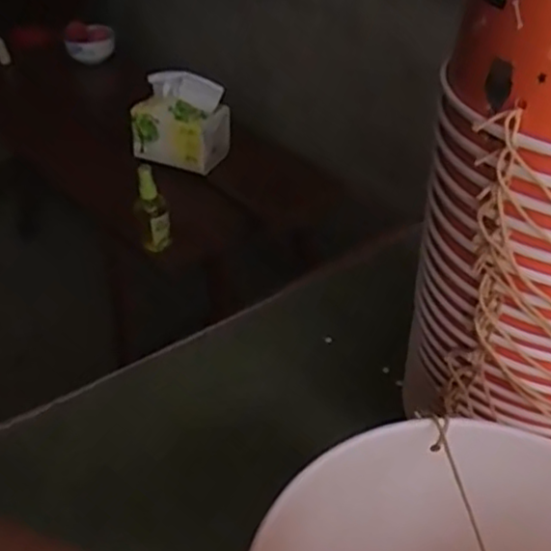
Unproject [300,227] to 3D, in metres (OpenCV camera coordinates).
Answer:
(0.041, -0.078, 1.137)

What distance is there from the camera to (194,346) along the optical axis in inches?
20.84

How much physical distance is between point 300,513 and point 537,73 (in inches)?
7.77

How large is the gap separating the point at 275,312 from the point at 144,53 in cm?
114.5

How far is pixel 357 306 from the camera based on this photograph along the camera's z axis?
0.55 metres

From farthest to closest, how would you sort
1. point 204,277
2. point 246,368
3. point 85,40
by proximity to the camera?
point 85,40 > point 204,277 > point 246,368

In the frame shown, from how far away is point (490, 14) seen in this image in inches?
11.61

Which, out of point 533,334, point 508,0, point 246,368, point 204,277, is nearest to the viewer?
point 508,0

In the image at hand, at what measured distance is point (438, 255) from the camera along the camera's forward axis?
0.37m

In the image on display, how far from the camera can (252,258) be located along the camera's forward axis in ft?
3.69

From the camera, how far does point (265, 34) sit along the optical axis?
1500mm

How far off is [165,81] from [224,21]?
436 mm

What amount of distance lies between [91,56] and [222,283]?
62.6 centimetres

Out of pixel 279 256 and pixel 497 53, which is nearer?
pixel 497 53

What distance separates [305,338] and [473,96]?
0.882 ft

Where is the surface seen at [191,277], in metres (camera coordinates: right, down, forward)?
(-0.131, 0.003, 1.089)

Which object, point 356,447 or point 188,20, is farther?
point 188,20

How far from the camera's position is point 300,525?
0.27 metres

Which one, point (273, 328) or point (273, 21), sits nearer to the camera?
point (273, 328)

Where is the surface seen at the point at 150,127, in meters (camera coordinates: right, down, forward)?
(-0.199, -0.234, 1.122)

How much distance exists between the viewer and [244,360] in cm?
52.7

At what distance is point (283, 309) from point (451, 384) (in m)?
0.20

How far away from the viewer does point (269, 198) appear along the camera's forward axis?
112.7cm
